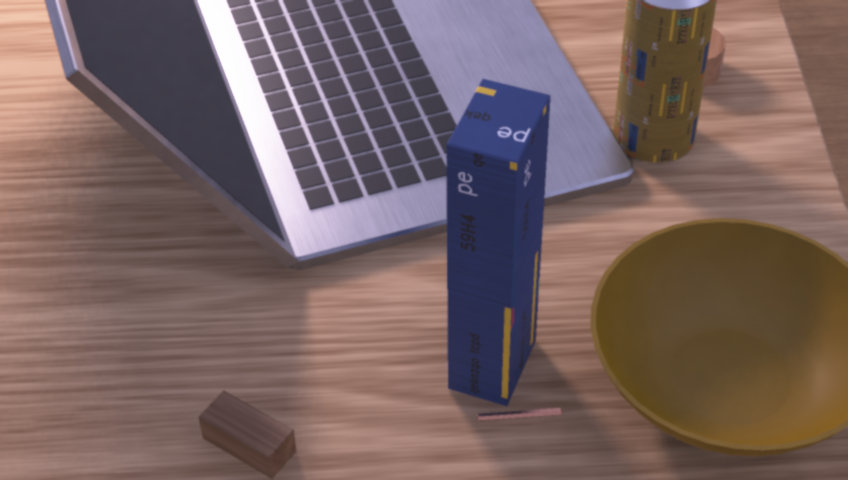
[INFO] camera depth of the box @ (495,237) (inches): 30.3
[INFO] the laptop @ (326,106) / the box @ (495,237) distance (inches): 11.2
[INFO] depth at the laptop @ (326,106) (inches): 40.2
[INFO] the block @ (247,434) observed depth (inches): 32.8
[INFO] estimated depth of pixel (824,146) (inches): 39.6
